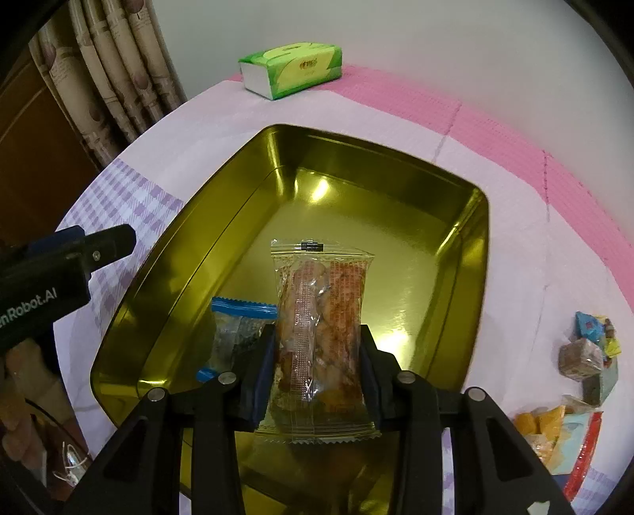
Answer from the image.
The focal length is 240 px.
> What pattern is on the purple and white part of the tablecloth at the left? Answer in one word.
Checkered
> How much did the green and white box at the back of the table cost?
Can't tell from the photo
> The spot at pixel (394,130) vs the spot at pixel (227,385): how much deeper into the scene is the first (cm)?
~16.4 centimetres.
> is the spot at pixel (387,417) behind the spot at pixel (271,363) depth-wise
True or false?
False.
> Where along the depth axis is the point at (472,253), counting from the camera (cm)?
~13.2 centimetres.
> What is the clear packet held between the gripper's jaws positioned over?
A shiny gold tray
